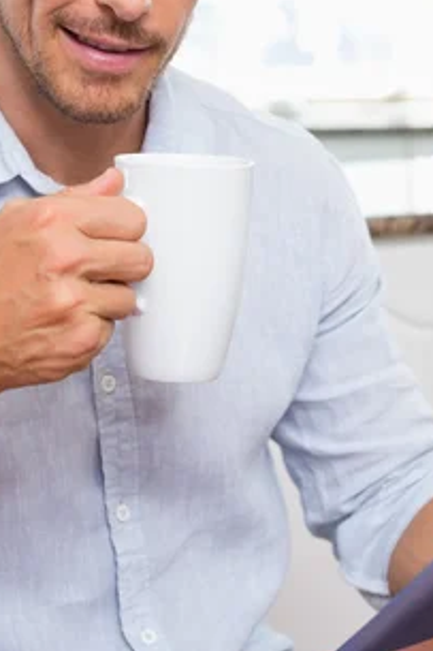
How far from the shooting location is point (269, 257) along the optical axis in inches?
51.1

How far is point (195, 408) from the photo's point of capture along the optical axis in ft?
4.08

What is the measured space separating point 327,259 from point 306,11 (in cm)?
471

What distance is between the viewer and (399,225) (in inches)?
86.8

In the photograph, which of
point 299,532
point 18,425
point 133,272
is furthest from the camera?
point 299,532

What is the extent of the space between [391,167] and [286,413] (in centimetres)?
173

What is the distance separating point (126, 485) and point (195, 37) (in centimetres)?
509

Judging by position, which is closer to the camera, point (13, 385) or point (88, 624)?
point (13, 385)

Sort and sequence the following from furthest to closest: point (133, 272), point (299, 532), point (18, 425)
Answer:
point (299, 532)
point (18, 425)
point (133, 272)

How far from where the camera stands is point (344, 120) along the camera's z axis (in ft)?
19.1

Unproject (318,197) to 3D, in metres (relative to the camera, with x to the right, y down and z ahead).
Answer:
(0.09, -0.11, 1.35)

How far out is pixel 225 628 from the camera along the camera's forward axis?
4.08 feet

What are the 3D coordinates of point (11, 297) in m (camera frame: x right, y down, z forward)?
(-0.11, -0.01, 0.87)

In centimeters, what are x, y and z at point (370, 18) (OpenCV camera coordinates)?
(56, -112, 580)

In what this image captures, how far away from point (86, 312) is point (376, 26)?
5.10 m

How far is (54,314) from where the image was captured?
0.86m

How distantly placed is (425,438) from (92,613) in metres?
0.30

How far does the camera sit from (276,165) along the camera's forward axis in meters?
1.35

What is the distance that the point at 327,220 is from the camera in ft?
4.40

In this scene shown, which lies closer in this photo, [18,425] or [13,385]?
[13,385]

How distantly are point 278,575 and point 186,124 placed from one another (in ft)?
1.23

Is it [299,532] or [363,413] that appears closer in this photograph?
[363,413]

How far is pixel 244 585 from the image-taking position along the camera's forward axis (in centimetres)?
127
